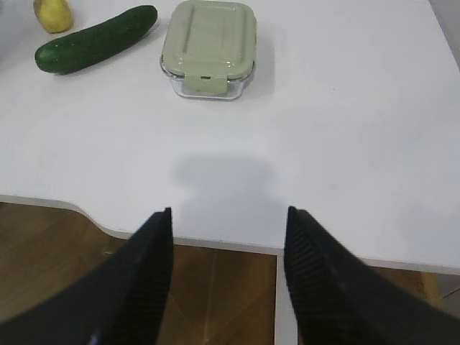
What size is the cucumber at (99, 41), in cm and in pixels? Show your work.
Actual span ≈ 16.6 cm
Edge pixels: (38, 66), (156, 19)
Span in the image = sqrt((156 - 38)^2 + (66 - 19)^2) = 127 px
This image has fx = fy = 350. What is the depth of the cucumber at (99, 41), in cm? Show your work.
Distance from the camera = focal length * actual span / span in the image = 350 * 16.6 / 127 = 45.7 cm
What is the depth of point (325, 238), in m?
0.096
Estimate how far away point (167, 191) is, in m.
0.348
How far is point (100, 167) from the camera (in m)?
0.363
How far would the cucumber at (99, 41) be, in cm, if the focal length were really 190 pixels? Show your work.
Distance from the camera = focal length * actual span / span in the image = 190 * 16.6 / 127 = 24.8 cm
